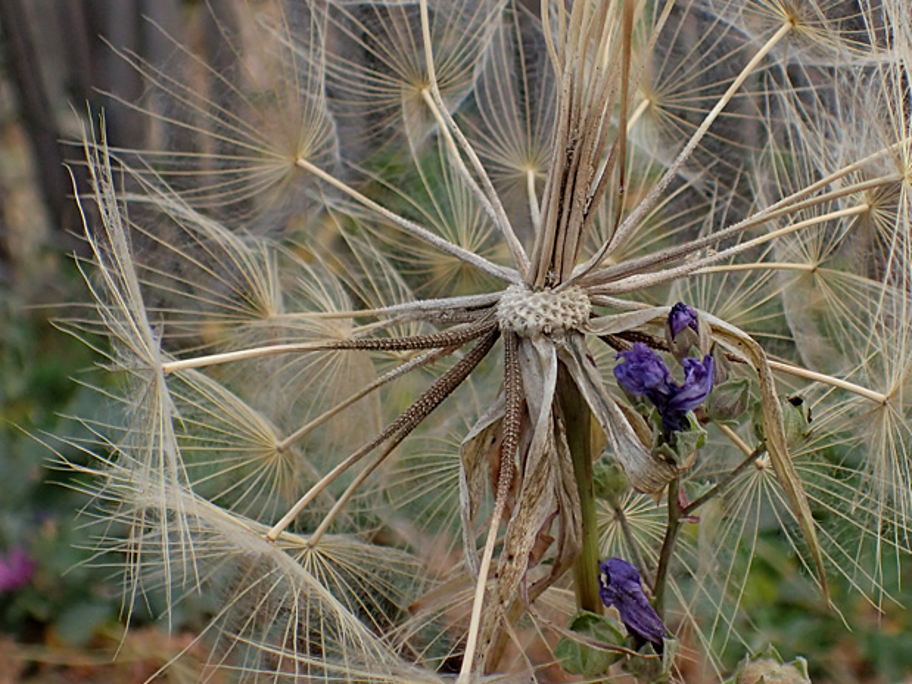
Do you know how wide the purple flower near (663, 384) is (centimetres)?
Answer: About 1.0 centimetres across.
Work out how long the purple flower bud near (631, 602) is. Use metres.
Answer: It's about 0.012 metres long.
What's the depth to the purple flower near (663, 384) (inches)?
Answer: Estimated at 8.5 inches.
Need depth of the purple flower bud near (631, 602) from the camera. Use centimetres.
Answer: Roughly 22.6 centimetres from the viewpoint.
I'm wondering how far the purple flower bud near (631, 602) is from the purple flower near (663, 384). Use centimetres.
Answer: Looks like 2.7 centimetres.
